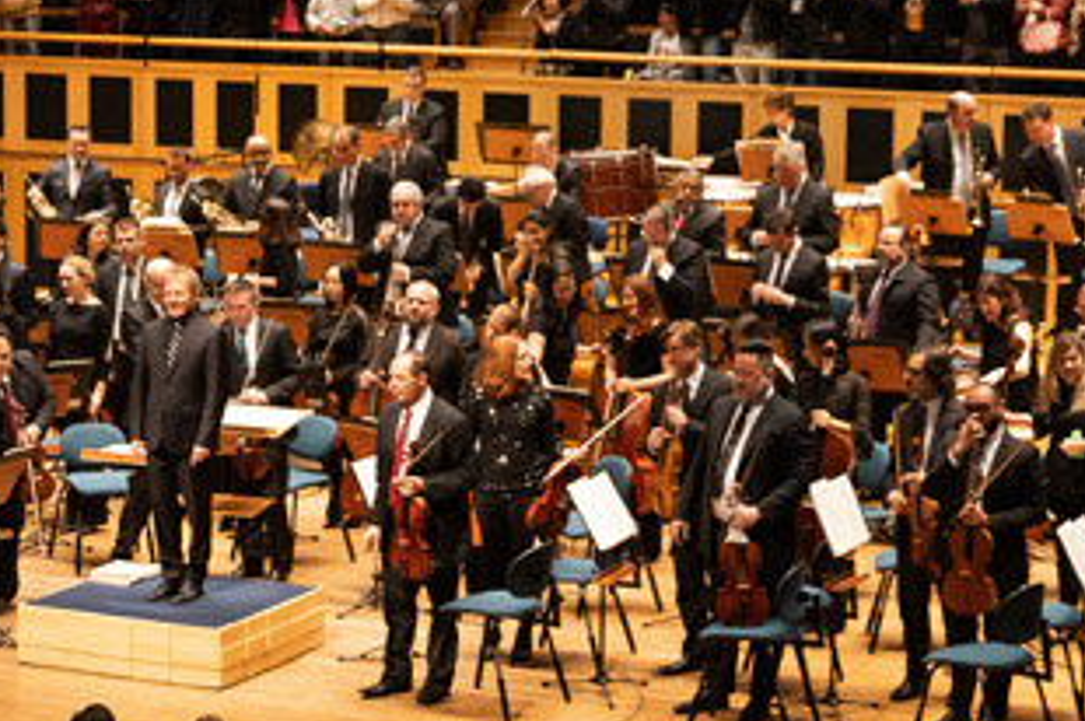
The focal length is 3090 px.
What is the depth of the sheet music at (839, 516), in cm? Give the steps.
Edge pixels: (820, 478), (851, 557)
Real size ≈ 35.9 cm
Size in the image = √((851 - 820)² + (557 - 478)²) = 85 px
Depth = focal length × real size / size in the image = 3090 × 35.9 / 85 = 1305.1 cm
